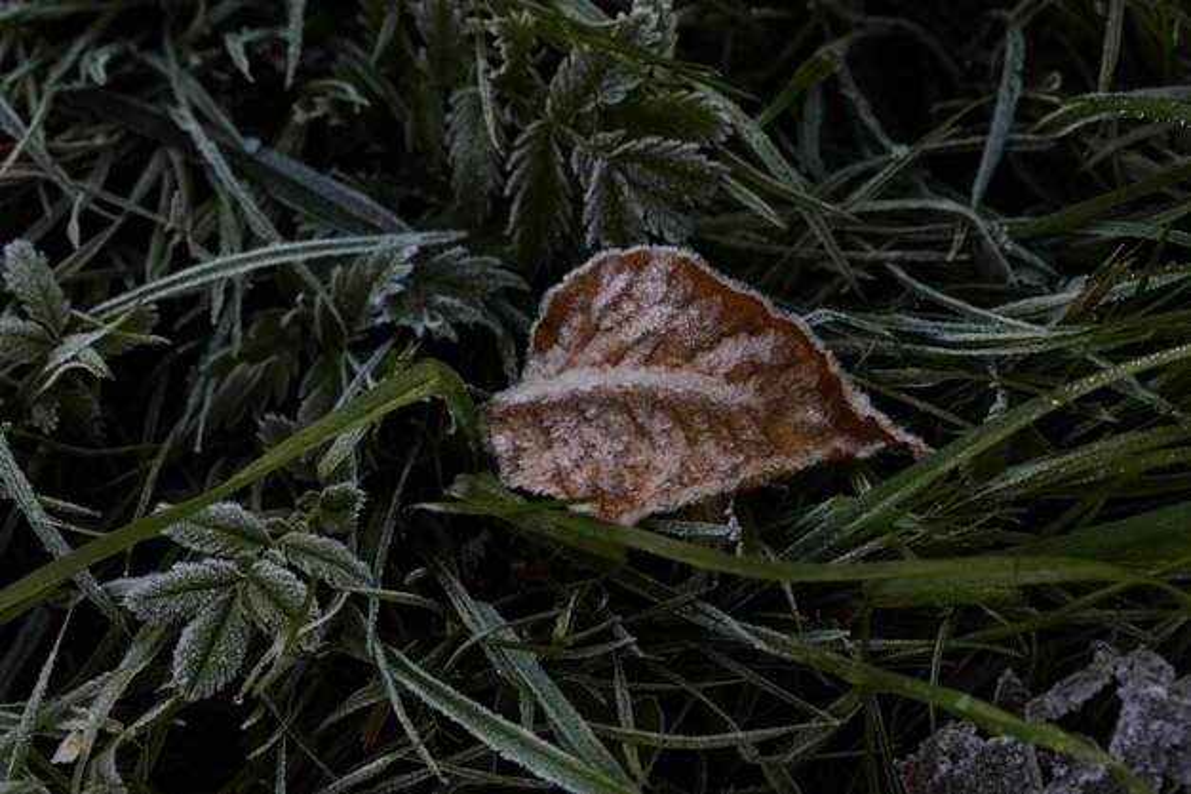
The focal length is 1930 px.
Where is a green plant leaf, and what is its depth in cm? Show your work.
Position in the image: (179, 589)
Edges: (124, 604), (242, 572)
Apparent span = sqrt((242 - 124)^2 + (604 - 572)^2) = 122 px
Real span: about 2.0 cm
Depth = focal length * real span / apparent span = 1930 * 2.0 / 122 = 31.6 cm
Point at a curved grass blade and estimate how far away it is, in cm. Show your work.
Position in the image: (775, 572)
Edges: (432, 509), (1186, 600)
Apparent span = sqrt((1186 - 432)^2 + (600 - 509)^2) = 759 px
Real span: about 11.4 cm
Depth = focal length * real span / apparent span = 1930 * 11.4 / 759 = 29.0 cm
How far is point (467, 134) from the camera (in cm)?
36.3
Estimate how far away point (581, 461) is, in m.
0.328
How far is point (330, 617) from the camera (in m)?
0.319
